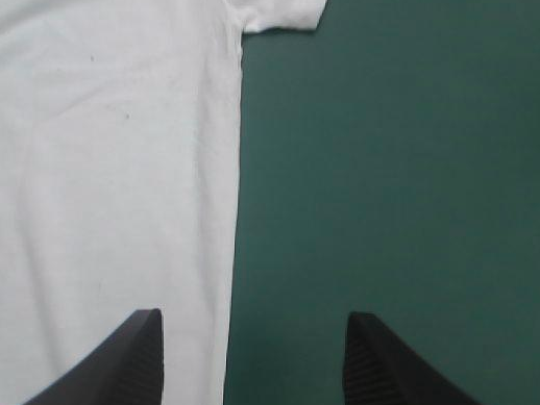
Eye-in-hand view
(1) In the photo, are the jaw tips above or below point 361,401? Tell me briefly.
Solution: In the photo, the jaw tips are above point 361,401.
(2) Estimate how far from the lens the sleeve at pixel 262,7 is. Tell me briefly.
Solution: Somewhere near 0.403 metres.
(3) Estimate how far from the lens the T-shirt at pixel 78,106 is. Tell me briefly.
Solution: Somewhere near 0.379 metres.
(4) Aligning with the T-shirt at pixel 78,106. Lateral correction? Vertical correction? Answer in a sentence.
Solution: It needs 0.126 metres left and 0.012 metres up.
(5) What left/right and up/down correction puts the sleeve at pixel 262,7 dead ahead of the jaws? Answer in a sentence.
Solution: It needs 0.008 metres right and 0.080 metres up.
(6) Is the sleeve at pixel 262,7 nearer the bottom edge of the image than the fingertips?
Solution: No.
